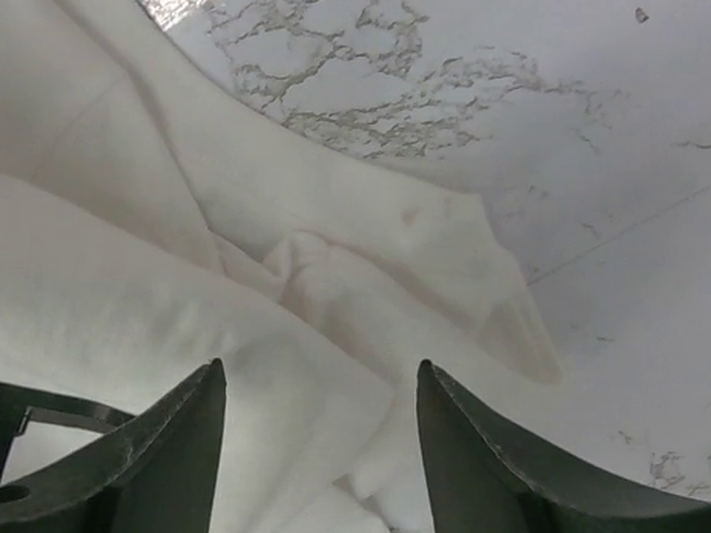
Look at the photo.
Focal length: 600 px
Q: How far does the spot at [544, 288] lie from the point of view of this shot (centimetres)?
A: 18.7 cm.
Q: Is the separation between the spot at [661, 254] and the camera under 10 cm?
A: Nope.
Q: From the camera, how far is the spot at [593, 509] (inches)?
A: 2.5 in.
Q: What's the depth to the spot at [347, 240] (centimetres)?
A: 18.2 cm.
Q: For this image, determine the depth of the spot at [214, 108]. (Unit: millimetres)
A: 170 mm.
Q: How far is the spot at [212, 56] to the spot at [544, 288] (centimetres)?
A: 11.9 cm.
